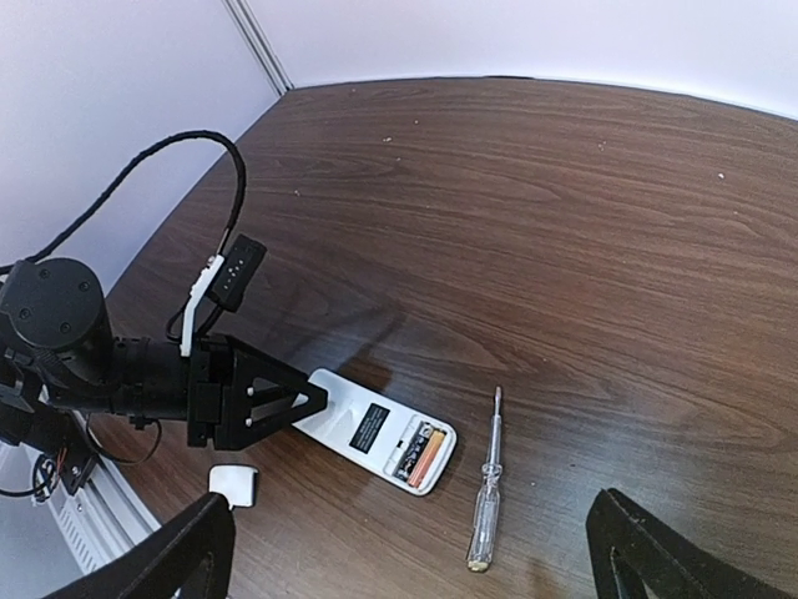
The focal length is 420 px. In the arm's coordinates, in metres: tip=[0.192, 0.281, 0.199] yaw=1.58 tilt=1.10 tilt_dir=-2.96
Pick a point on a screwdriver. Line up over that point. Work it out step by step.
Screwdriver: pixel (486, 514)
Going straight down, the gripper lands at: (508, 550)
Error right in the image: about -0.011 m
Error up in the image: about 0.025 m
Image right, in the arm's axes = (cos(yaw), sin(yaw)) = (cos(1.58), sin(1.58)) = (-0.009, 1.000)
Image up, in the arm's axes = (-sin(yaw), cos(yaw)) = (-1.000, -0.009)
Move = error right * image right + error up * image up = -0.011 * (-0.009, 1.000) + 0.025 * (-1.000, -0.009) = (-0.025, -0.011) m
New position = tip + move = (0.192, 0.281) + (-0.025, -0.011) = (0.167, 0.270) m
Distance to move = sqrt((-0.025)^2 + (-0.011)^2) = 0.027 m
Lined up before moving (within 0.02 m)? 0.027 >= 0.02, so no
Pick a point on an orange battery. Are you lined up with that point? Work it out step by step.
Orange battery: pixel (439, 436)
Going straight down, the gripper lands at: (508, 550)
Error right in the image: about -0.038 m
Error up in the image: about 0.083 m
Image right, in the arm's axes = (cos(yaw), sin(yaw)) = (cos(1.58), sin(1.58)) = (-0.009, 1.000)
Image up, in the arm's axes = (-sin(yaw), cos(yaw)) = (-1.000, -0.009)
Move = error right * image right + error up * image up = -0.038 * (-0.009, 1.000) + 0.083 * (-1.000, -0.009) = (-0.083, -0.039) m
New position = tip + move = (0.192, 0.281) + (-0.083, -0.039) = (0.109, 0.242) m
Distance to move = sqrt((-0.083)^2 + (-0.039)^2) = 0.092 m
Lined up (within 0.02 m)? 0.092 >= 0.02, so no
